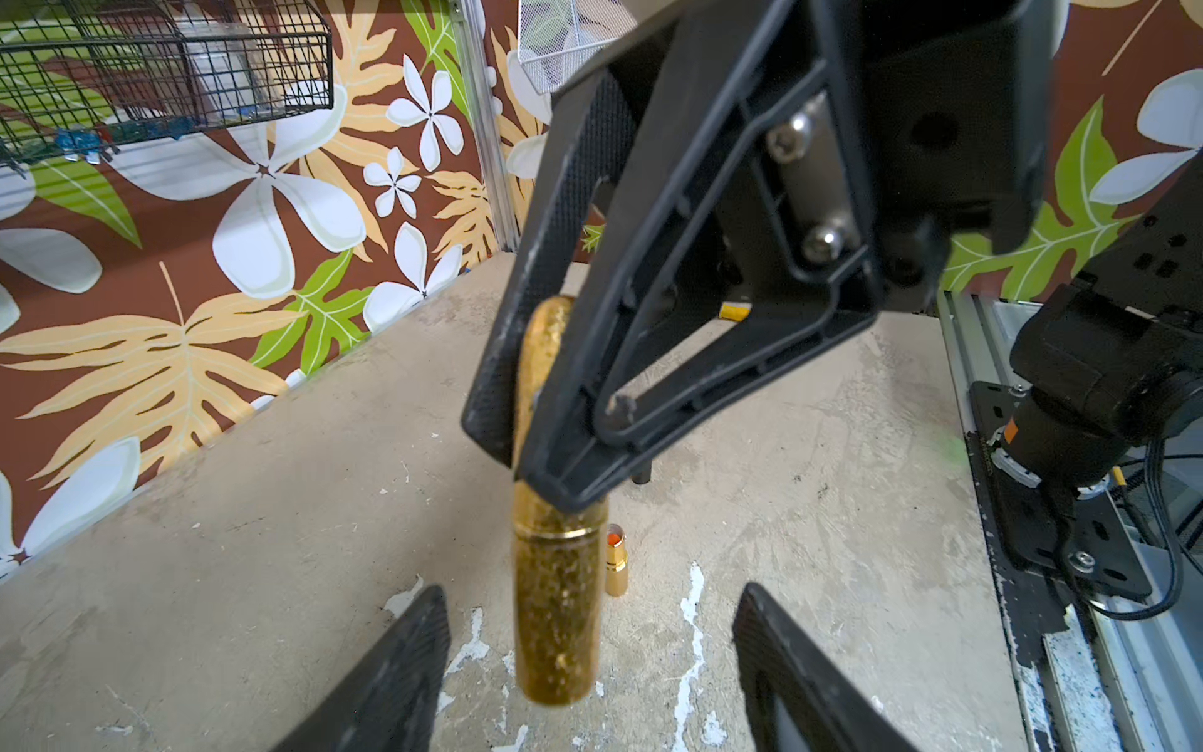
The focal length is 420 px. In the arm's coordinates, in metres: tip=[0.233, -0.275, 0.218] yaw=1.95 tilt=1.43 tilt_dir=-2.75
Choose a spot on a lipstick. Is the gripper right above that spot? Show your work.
Lipstick: at (556, 612)
Spot straight below the gripper: (598, 608)
Offset right in the picture ≈ -0.006 m
Offset up in the picture ≈ -0.009 m
Picture right, in the arm's axes = (cos(yaw), sin(yaw)) = (cos(1.95), sin(1.95)) = (-0.370, 0.929)
Picture up, in the arm's axes = (-sin(yaw), cos(yaw)) = (-0.929, -0.370)
Move = offset right × picture right + offset up × picture up = -0.006 × (-0.370, 0.929) + (-0.009) × (-0.929, -0.370) = (0.011, -0.002) m
Goal = tip + move = (0.233, -0.275) + (0.011, -0.002) = (0.244, -0.277) m
Distance to move = √(0.011² + (-0.002)²) = 0.011 m
Lined up (within 0.02 m)? 0.011 < 0.02, so yes
